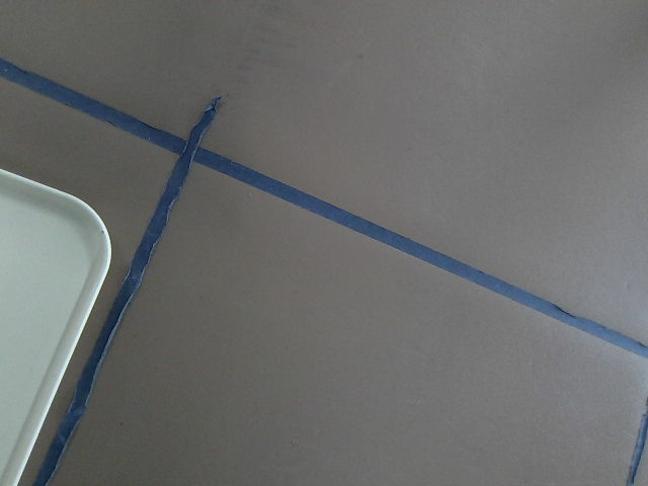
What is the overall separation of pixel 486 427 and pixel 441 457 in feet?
0.130

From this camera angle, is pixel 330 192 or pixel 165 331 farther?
pixel 330 192

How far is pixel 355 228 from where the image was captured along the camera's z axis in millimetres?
319

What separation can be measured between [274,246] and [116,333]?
0.350 feet

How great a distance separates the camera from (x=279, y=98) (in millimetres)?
310

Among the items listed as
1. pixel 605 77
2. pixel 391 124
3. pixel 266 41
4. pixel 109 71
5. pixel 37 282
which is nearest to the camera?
pixel 37 282

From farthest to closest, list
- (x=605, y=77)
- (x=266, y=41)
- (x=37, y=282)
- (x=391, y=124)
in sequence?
1. (x=605, y=77)
2. (x=391, y=124)
3. (x=266, y=41)
4. (x=37, y=282)

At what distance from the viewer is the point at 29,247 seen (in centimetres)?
26.2

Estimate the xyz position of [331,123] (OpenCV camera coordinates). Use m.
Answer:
(0.005, -0.083, 0.319)

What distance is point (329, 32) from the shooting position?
322 millimetres

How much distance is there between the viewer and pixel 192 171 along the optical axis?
292 mm

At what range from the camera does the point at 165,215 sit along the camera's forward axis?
28.7cm

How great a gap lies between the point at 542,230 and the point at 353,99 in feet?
0.573

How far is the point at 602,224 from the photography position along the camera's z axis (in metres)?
0.377

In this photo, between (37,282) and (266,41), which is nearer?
(37,282)

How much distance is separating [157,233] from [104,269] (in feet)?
0.119

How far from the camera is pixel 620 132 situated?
38.7cm

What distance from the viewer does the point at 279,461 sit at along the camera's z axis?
0.971ft

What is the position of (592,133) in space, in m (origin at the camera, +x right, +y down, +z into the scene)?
(0.216, -0.091, 0.379)

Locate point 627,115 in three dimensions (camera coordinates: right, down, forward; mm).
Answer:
(252, -108, 390)

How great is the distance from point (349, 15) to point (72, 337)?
0.891 ft

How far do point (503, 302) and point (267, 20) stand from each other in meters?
0.258

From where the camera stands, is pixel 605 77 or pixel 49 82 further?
pixel 605 77
